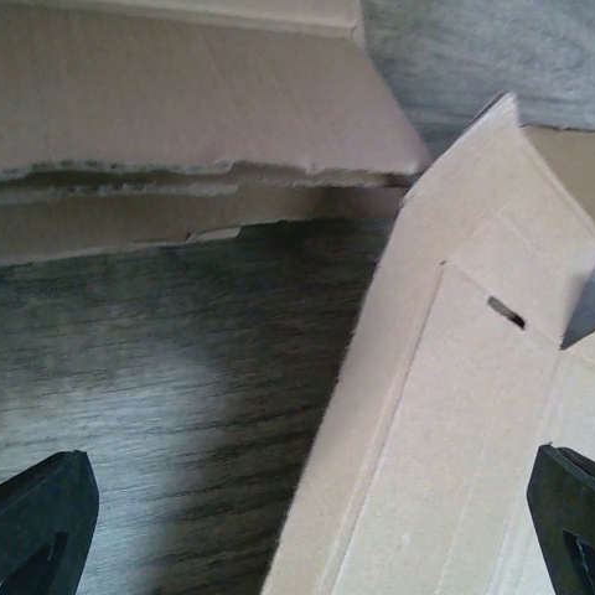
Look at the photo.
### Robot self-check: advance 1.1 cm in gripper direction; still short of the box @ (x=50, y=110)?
yes

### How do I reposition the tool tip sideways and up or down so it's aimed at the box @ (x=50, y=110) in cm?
left: 5 cm, up: 7 cm

